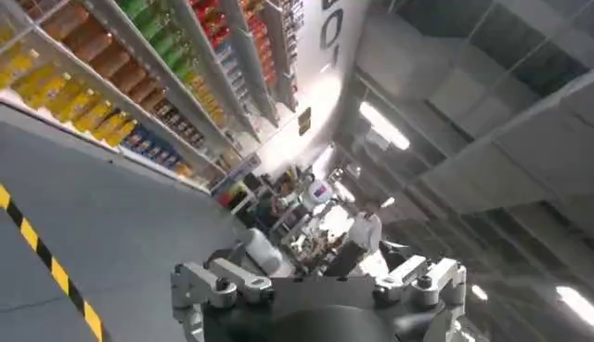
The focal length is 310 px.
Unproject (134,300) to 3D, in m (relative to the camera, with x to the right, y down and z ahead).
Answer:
(-0.680, 0.503, 1.244)

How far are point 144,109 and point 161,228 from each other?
0.839 m

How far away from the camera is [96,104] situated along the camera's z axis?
1.777 m

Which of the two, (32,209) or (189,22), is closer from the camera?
(32,209)

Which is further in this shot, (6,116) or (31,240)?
(6,116)

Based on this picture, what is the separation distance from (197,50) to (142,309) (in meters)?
1.646

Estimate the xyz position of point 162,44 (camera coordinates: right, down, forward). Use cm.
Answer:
(-78.2, -75.3, 173.2)

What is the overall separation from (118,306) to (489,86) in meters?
3.955

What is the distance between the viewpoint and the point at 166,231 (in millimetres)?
2201

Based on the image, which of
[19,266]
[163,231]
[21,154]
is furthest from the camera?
[163,231]

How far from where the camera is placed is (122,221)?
171.8cm

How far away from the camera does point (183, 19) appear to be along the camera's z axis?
1.772 meters

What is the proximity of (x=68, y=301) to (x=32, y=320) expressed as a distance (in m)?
0.146

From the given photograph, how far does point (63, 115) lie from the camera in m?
1.607

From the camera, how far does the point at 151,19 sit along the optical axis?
155.1 centimetres

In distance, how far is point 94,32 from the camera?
56.54 inches

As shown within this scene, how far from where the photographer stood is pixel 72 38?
141.0cm

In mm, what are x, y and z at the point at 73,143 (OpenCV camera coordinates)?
(-1397, -206, 1873)

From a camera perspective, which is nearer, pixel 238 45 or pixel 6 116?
pixel 6 116

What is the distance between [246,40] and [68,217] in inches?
65.75

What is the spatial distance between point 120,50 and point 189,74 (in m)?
0.651

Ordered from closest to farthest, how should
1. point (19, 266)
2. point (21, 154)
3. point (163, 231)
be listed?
point (19, 266), point (21, 154), point (163, 231)

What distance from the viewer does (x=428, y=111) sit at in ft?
16.399
